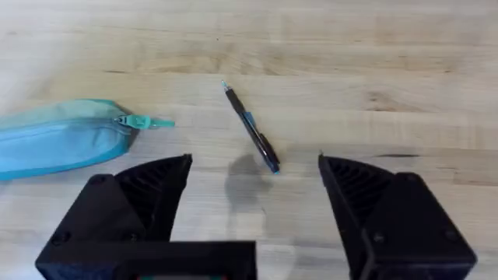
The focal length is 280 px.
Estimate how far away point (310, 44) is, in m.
0.394
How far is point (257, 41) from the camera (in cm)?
40.0
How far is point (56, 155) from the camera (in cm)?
34.5
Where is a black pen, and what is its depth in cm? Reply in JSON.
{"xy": [261, 143], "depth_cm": 37.8}
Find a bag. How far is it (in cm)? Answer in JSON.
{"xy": [68, 135], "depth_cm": 31.8}
